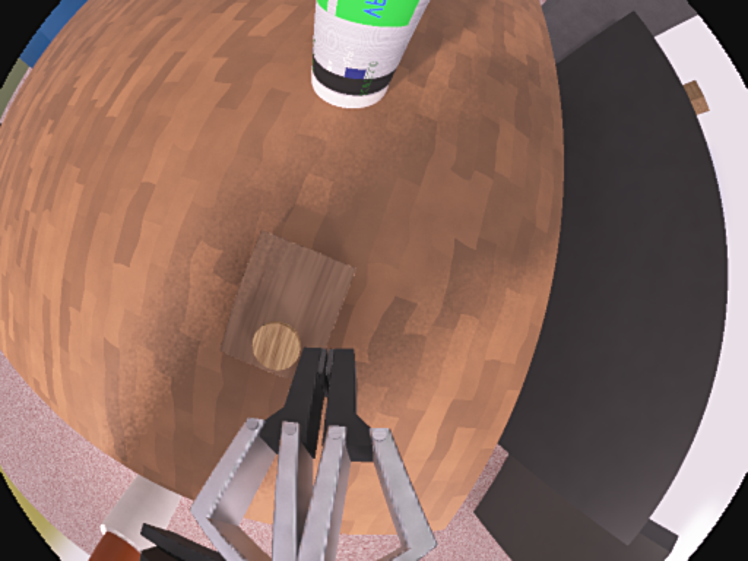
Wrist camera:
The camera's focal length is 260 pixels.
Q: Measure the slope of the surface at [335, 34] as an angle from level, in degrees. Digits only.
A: 90
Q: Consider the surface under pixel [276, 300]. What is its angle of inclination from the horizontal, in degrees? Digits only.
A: 0
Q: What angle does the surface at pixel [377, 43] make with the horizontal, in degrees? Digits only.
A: 90
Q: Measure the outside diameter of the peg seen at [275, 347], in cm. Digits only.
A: 2.7
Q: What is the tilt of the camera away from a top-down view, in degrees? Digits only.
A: 12
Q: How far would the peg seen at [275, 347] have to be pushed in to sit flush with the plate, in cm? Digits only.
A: 0.8
